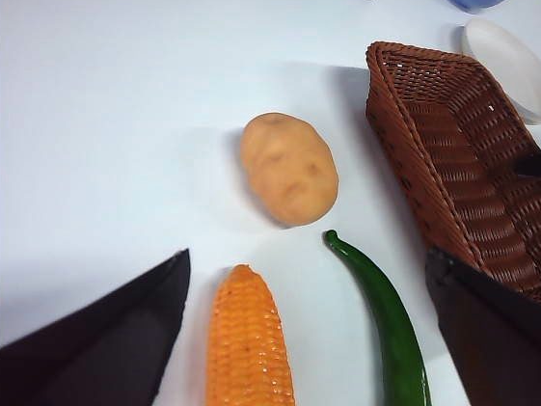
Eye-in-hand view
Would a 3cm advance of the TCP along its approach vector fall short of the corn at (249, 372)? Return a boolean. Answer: true
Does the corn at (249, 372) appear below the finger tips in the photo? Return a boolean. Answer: true
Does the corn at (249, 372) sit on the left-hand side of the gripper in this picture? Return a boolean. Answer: true
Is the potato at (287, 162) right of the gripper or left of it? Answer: left
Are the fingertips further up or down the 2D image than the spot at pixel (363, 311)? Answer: up
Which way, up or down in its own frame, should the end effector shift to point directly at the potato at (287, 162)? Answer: down
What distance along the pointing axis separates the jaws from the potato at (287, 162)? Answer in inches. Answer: 6.7
